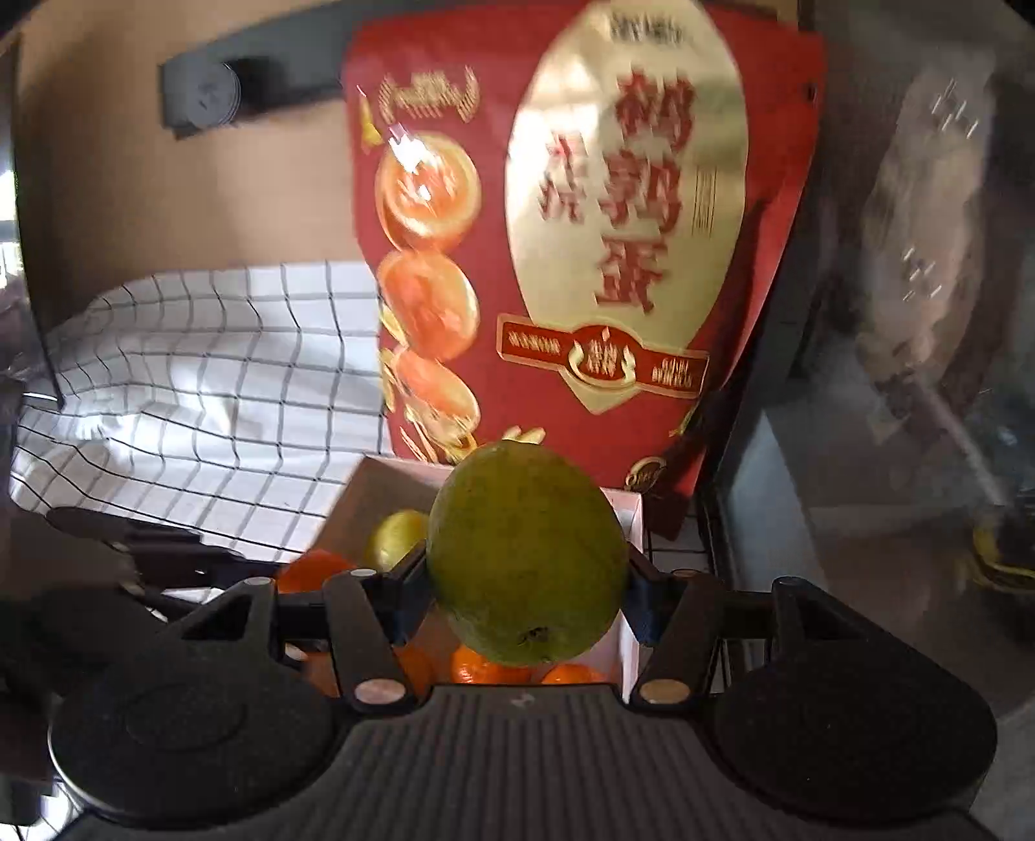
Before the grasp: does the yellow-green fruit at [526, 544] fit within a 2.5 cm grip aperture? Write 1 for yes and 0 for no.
0
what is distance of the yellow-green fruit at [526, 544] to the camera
9.9 cm
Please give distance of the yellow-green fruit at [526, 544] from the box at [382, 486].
25.0 cm
